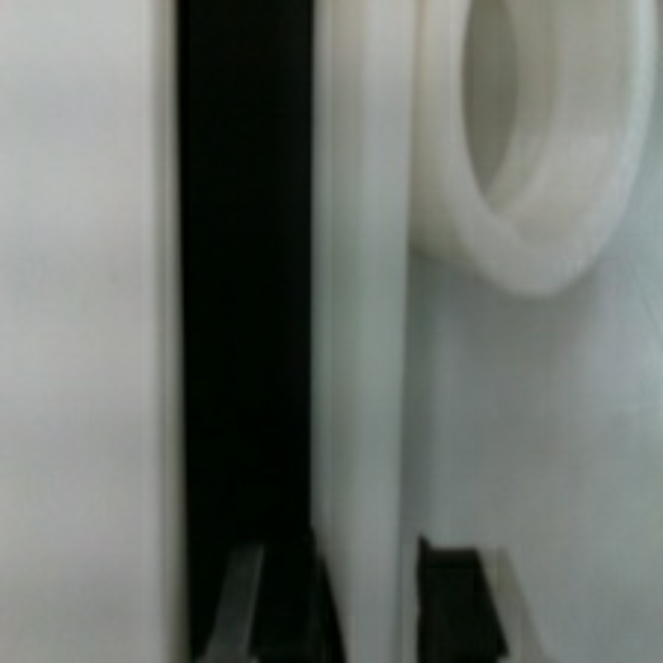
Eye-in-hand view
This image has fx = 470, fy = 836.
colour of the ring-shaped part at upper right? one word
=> white
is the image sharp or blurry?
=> It's blurry, with soft edges and little fine detail.
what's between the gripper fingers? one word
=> panel
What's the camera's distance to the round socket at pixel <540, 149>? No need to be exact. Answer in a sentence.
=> The distance from the camera to the round socket at pixel <540, 149> is 9 centimeters.
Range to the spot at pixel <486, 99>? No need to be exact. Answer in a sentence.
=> The spot at pixel <486, 99> appears at a camera distance of 9 centimeters.
